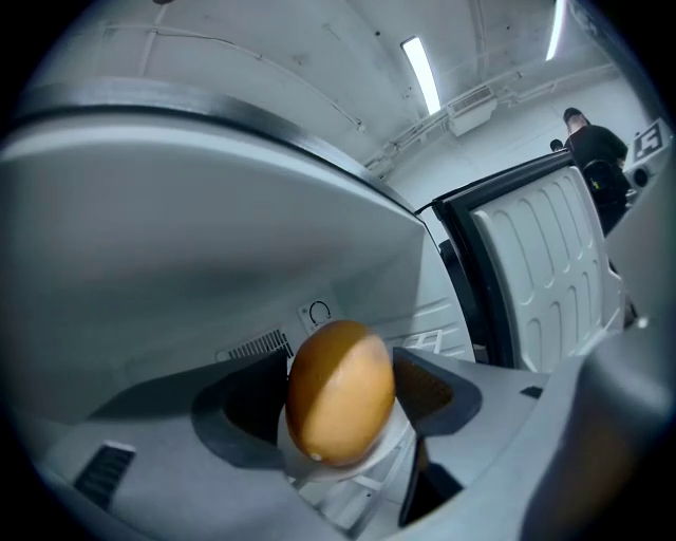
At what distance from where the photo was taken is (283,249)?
0.07 m

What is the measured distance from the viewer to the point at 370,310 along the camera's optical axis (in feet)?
0.95

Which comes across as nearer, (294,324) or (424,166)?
(294,324)

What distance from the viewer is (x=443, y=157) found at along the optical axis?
3041mm

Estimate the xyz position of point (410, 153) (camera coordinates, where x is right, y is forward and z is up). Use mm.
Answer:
(1855, 3393, 3009)

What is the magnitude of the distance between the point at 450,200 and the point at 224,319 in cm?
33.7

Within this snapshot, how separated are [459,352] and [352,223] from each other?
10.63 inches

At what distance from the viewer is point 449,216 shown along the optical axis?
187 millimetres

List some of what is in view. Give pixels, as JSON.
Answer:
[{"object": "orange-yellow fruit", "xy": [340, 394]}]

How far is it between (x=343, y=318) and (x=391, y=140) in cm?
393.4

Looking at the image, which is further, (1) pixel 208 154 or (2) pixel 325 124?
(2) pixel 325 124

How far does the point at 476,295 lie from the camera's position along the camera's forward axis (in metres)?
0.18

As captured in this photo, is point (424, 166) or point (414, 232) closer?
point (414, 232)

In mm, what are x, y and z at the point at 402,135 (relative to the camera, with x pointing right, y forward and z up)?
(1408, 2748, 2944)

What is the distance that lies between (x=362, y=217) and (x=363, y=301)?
0.775 feet

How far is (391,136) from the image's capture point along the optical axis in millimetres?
2684

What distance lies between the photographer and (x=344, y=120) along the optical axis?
201.5 cm

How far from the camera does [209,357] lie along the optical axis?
0.15 metres
